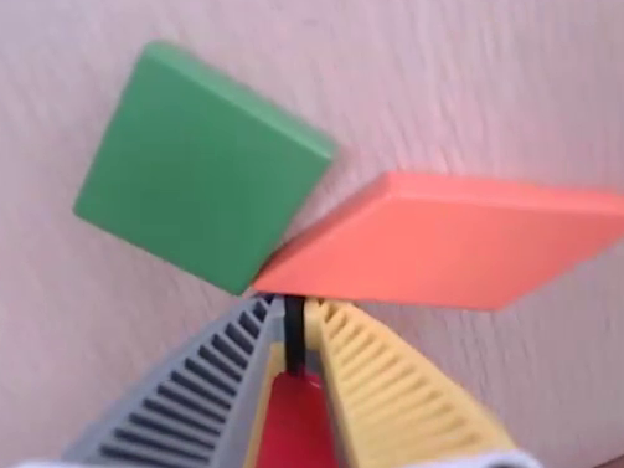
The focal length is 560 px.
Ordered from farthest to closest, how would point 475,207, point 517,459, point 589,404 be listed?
point 589,404 > point 475,207 > point 517,459

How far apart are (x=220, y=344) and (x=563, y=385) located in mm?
73

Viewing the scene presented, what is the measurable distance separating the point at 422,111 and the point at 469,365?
0.057 meters

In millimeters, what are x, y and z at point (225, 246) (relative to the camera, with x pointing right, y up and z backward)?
(-15, -2, -99)

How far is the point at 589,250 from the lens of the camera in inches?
3.85

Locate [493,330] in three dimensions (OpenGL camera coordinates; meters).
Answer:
(0.037, -0.020, -0.114)

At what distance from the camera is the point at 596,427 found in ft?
0.413

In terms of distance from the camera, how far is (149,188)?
9.4 centimetres

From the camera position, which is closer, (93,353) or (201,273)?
(201,273)

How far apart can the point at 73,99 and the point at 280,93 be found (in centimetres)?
3.5

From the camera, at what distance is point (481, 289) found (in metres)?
0.103

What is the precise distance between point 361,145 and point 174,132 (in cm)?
3.1

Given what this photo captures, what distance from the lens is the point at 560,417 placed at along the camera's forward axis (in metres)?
0.125

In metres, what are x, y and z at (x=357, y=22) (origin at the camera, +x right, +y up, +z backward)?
(0.007, 0.033, -0.087)

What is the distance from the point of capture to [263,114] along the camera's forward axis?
0.290 ft

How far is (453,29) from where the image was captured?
3.40 inches

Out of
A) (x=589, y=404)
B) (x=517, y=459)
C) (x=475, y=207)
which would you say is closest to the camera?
(x=517, y=459)

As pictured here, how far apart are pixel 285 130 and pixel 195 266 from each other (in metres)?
0.030

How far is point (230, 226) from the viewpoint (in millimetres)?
97

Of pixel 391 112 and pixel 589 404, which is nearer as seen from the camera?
pixel 391 112

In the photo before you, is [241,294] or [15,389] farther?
[15,389]

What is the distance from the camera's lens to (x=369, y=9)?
86 millimetres
